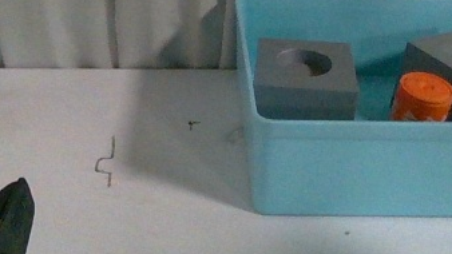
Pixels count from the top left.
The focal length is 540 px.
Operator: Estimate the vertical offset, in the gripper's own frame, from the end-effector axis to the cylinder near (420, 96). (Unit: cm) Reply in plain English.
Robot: The TCP, moving up or down in the gripper's own frame to center on the cylinder near (420, 96), needs to go 17.3 cm down.
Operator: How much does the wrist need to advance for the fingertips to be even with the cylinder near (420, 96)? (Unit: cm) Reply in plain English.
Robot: Counting only the direction the gripper points, the cylinder near (420, 96) is ahead of the jaw tips by 30.4 cm.
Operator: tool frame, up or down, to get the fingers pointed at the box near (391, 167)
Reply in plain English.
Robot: For pointing at the box near (391, 167), the required vertical shift in the gripper's frame is down.
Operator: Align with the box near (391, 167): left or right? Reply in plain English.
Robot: From the hand's current position, the box near (391, 167) is to the right.
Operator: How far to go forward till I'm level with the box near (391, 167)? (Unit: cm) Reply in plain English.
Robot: Along where the gripper points, the separation between its tips and the box near (391, 167) is 23.7 cm.
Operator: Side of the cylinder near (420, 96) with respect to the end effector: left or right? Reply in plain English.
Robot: To bring the tool in line with the cylinder near (420, 96), nudge it right.
